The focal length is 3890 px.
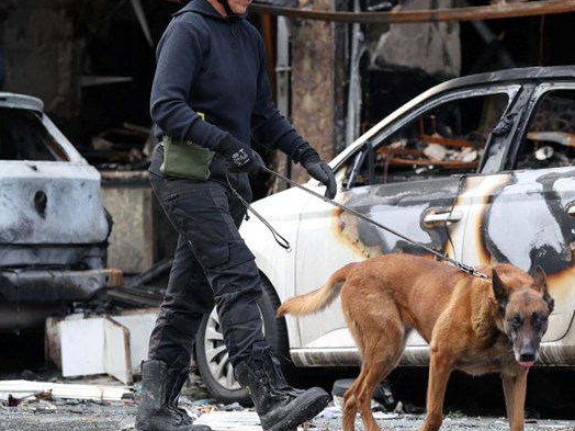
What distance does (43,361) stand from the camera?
2620cm

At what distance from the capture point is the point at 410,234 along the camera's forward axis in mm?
20294

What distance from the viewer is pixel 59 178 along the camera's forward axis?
2435 centimetres

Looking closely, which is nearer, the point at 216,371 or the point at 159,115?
the point at 159,115

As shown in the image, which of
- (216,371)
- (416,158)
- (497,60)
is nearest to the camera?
(216,371)

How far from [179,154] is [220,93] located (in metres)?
0.35

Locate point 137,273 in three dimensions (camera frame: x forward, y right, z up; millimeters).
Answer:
(31401, -1207, -469)

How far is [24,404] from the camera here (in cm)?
2176

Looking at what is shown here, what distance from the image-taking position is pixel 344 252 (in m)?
20.9

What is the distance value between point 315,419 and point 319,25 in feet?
31.3

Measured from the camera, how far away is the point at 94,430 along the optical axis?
717 inches

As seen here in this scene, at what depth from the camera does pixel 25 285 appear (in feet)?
76.7

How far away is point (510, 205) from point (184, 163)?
12.4ft

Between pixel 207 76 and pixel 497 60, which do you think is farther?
pixel 497 60

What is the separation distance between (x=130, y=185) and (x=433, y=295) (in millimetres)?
16286

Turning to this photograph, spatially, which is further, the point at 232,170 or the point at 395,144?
the point at 395,144

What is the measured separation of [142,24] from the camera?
33504 millimetres

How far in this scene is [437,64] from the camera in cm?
3002

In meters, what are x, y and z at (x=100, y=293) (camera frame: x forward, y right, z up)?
(24.46, -1.17, -0.49)

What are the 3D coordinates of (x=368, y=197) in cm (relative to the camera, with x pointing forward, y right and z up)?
(2104, 44, 9)

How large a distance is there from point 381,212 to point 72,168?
443 cm

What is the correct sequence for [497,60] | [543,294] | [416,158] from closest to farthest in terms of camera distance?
1. [543,294]
2. [416,158]
3. [497,60]

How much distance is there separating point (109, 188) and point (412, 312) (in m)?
16.1
